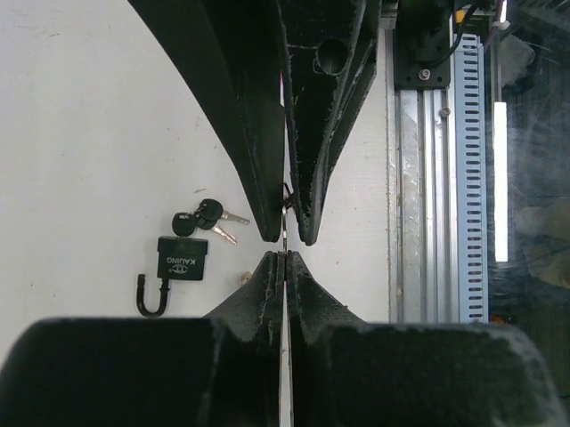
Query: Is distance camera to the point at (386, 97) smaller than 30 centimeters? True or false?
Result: False
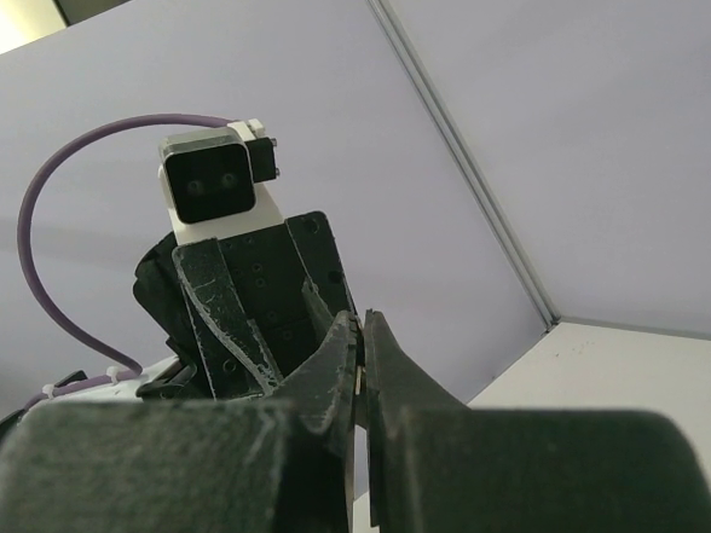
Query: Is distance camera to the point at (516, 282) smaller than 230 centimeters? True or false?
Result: True
